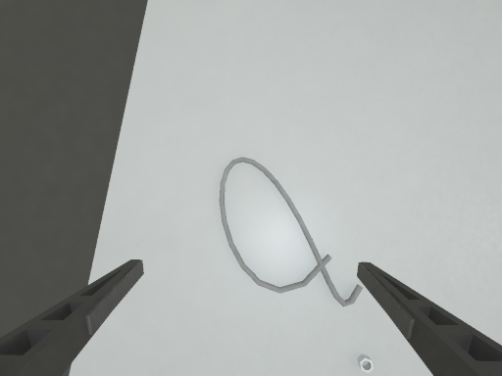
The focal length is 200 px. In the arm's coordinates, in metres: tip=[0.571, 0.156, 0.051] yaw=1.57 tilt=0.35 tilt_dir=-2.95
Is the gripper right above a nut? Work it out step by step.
Nut: at (365, 367)
Going straight down, the gripper lands at: (256, 244)
Error right in the image ≈ 0.089 m
Error up in the image ≈ -0.094 m
Image right, in the arm's axes = (cos(yaw), sin(yaw)) = (cos(1.57), sin(1.57)) = (0.001, 1.000)
Image up, in the arm's axes = (-sin(yaw), cos(yaw)) = (-1.000, 0.001)
Move = error right · image right + error up · image up = 0.089 · (0.001, 1.000) + (-0.094) · (-1.000, 0.001) = (0.094, 0.089) m
Target = tip + move = (0.571, 0.156) + (0.094, 0.089) = (0.665, 0.245) m
Length of the move = √(0.094² + 0.089²) = 0.129 m
Lined up (within 0.02 m)? 0.129 ≥ 0.02, so no
